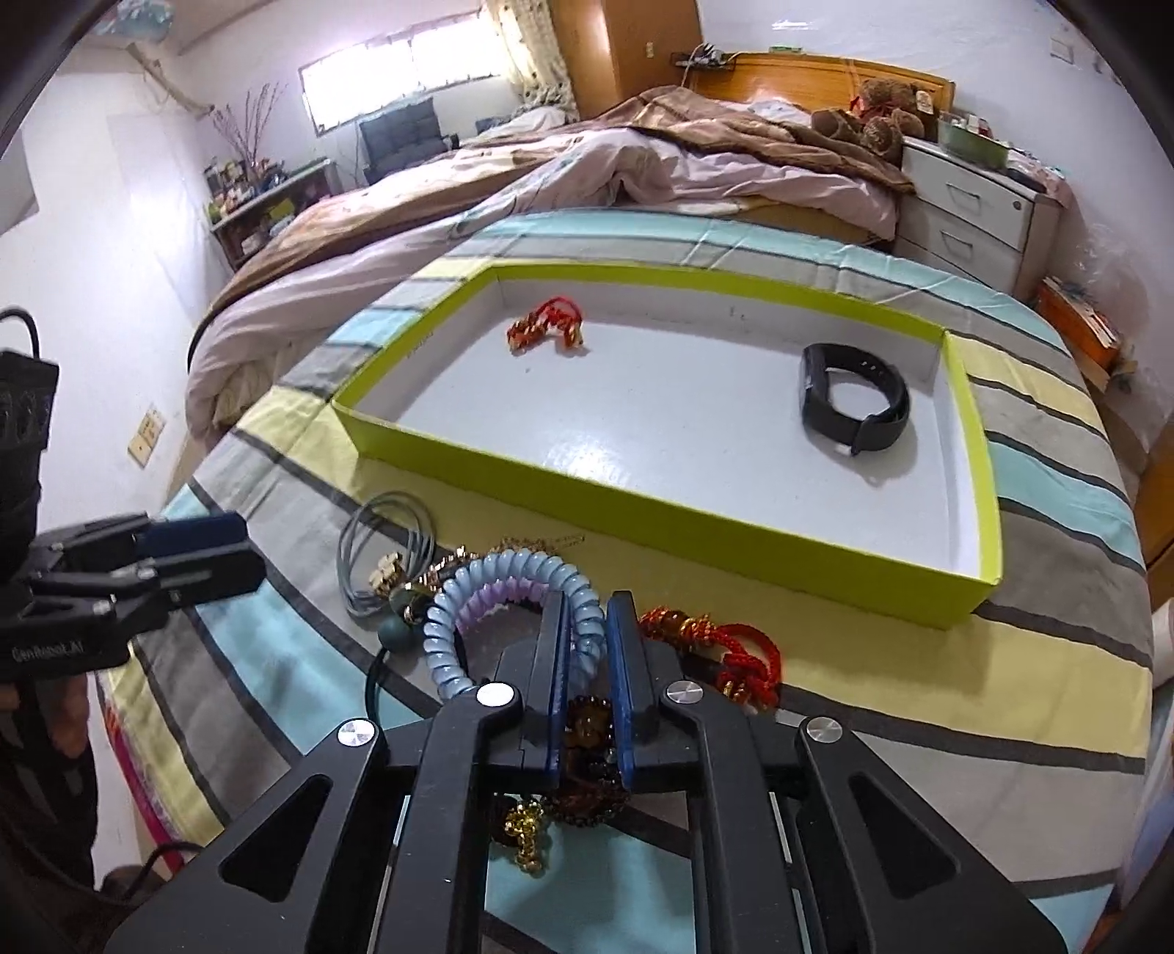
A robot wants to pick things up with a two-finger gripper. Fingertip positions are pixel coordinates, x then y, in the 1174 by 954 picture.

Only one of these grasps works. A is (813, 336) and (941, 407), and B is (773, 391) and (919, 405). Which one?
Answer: B

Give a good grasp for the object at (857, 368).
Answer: [[773, 373], [923, 433]]

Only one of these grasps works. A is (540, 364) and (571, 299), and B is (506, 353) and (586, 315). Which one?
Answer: B

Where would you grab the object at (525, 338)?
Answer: [[517, 310], [603, 355]]

